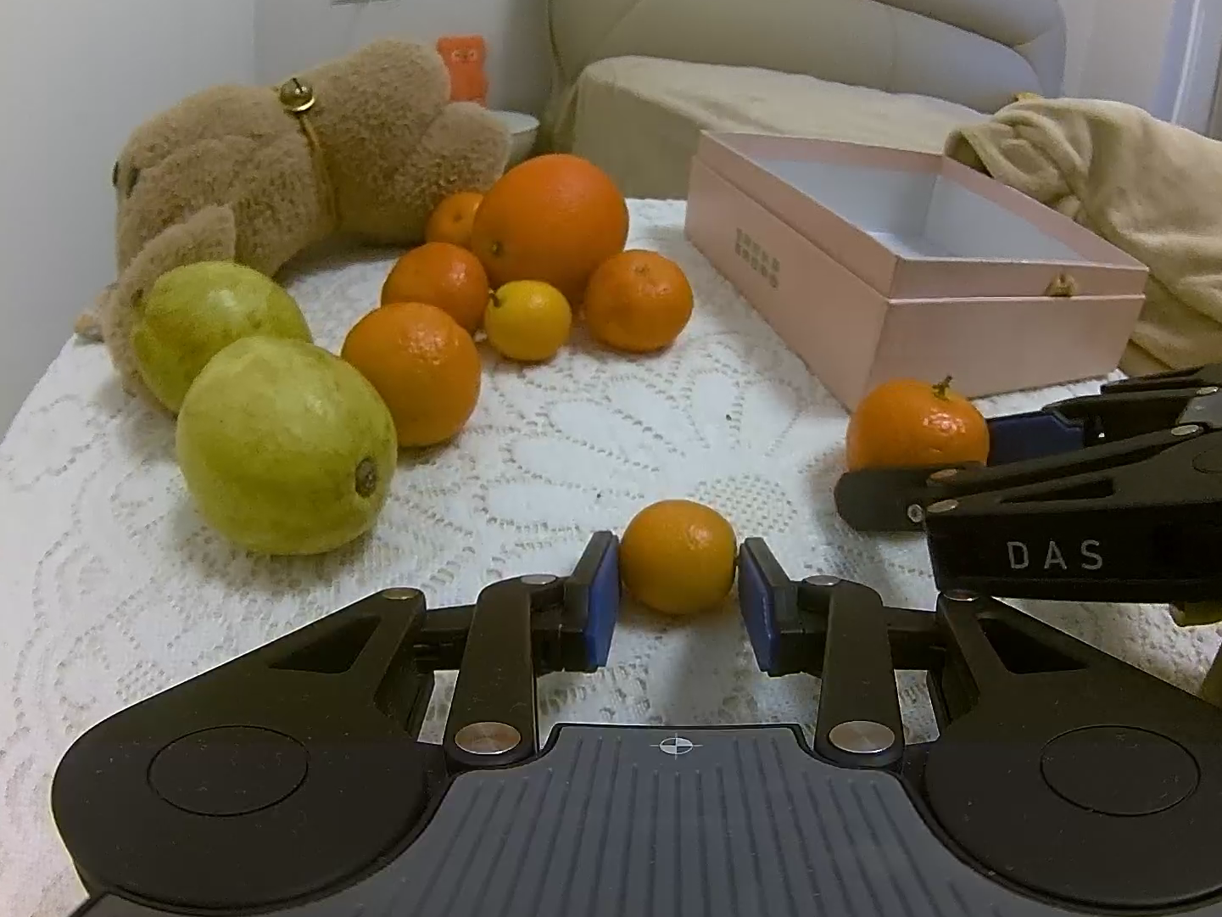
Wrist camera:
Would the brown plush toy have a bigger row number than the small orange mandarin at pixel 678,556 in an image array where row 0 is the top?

no

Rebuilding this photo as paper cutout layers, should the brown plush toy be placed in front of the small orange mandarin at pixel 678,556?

no

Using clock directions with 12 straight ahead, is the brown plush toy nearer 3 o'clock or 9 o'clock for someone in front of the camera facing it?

3 o'clock

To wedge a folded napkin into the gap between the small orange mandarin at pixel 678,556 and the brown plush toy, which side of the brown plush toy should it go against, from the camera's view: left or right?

right

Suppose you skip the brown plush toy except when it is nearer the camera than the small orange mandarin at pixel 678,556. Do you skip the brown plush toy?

yes

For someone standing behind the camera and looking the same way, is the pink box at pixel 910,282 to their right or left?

right

